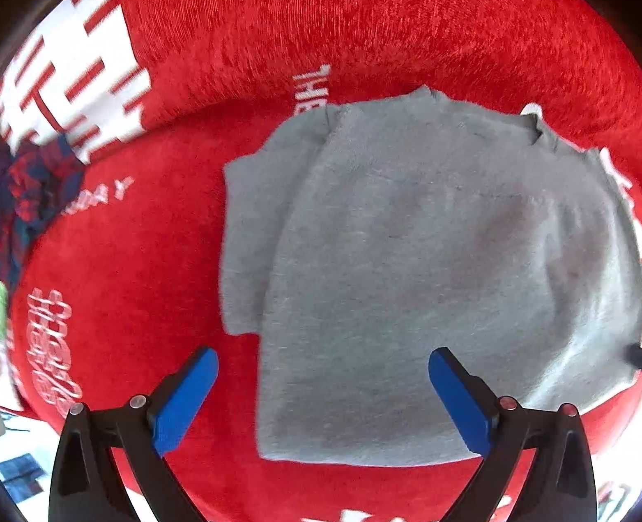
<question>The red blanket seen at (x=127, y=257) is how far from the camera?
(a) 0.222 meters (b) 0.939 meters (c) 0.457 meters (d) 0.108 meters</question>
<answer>a</answer>
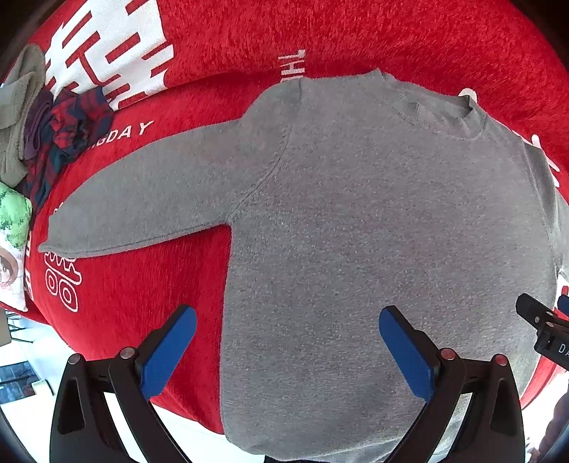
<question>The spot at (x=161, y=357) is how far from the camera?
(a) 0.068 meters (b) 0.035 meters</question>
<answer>a</answer>
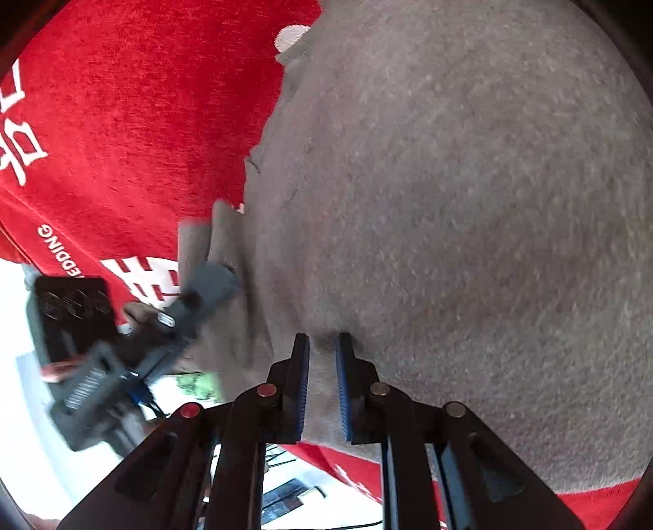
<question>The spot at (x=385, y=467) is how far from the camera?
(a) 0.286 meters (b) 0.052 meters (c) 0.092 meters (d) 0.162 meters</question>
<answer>b</answer>
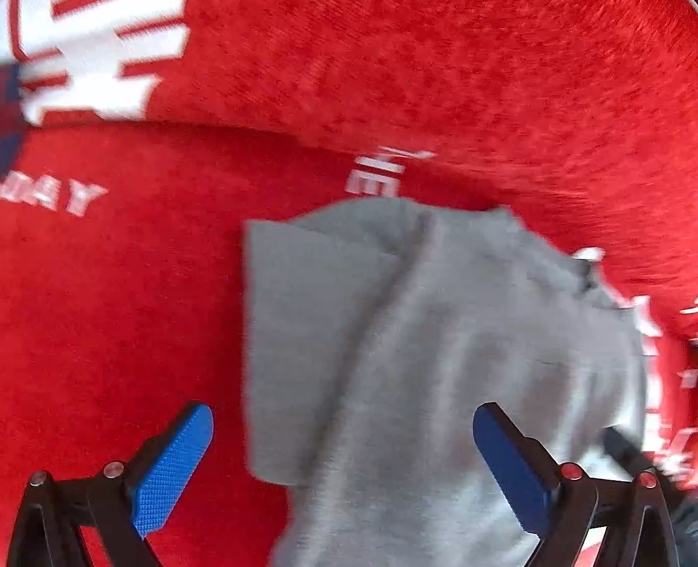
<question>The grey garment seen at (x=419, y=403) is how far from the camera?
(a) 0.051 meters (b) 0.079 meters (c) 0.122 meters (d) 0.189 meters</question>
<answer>c</answer>
